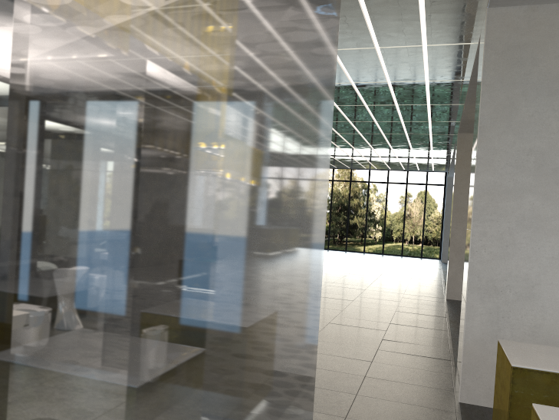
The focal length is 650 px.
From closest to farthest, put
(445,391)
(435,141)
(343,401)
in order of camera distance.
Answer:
(343,401) < (445,391) < (435,141)

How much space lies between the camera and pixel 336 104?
846 inches

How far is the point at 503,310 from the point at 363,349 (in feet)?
11.8

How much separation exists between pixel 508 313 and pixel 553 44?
3.56 metres

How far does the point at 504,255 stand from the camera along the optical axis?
9.84 metres

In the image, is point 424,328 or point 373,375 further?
point 424,328

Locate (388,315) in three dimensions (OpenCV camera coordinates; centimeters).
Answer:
(264, 269, 1805)

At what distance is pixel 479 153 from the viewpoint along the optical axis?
9.92 m

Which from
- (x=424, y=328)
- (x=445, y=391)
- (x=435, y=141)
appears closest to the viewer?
(x=445, y=391)

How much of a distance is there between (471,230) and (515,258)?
0.62 meters

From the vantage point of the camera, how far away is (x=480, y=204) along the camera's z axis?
9.91 m

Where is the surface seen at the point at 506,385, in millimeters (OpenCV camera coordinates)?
(2105, 1707, 7164)

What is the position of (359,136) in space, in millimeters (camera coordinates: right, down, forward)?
(3216, -3124, 29758)

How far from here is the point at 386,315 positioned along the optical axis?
18.0 meters

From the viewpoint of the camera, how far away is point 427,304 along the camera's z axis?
21.3m

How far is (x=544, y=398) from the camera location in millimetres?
6794

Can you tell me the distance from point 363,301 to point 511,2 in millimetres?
12087

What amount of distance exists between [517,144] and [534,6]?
1.82 meters

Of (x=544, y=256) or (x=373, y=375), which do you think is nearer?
(x=544, y=256)

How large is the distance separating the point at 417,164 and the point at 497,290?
1371 inches

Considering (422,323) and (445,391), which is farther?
(422,323)

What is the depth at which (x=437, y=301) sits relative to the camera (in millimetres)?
22387

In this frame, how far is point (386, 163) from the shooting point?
43.2m
